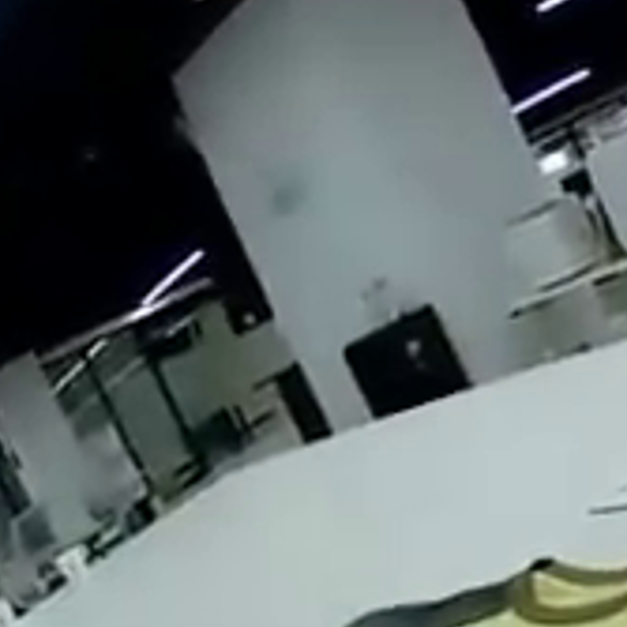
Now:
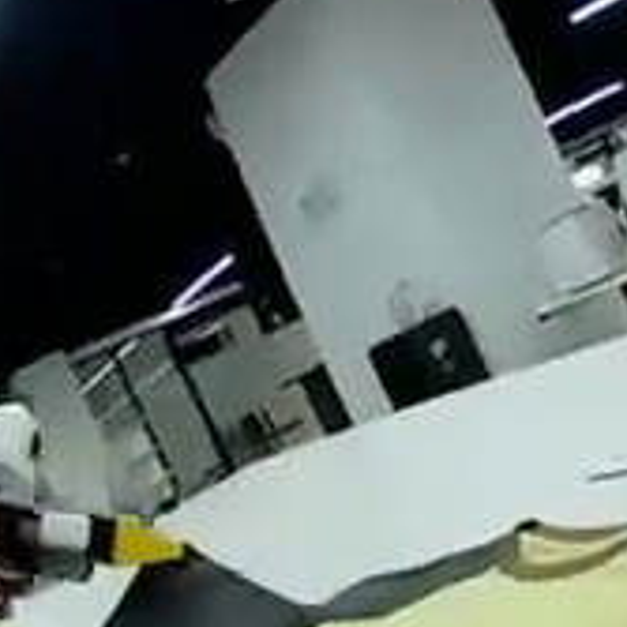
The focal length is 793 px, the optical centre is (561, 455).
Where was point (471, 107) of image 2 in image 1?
[440, 99]
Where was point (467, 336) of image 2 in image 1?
[441, 334]
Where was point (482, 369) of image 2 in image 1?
[457, 370]
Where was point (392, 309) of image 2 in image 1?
[366, 307]
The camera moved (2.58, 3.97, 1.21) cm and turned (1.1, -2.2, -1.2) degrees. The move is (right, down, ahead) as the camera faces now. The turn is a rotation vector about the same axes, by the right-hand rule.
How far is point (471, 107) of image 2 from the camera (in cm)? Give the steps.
Same point in image 1: (440, 99)
Lens distortion: too large to triangulate
Depth by eye ~ 321.4 cm
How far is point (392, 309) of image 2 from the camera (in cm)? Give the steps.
Same point in image 1: (366, 307)
Lens distortion: too large to triangulate
Depth by eye ~ 314.8 cm
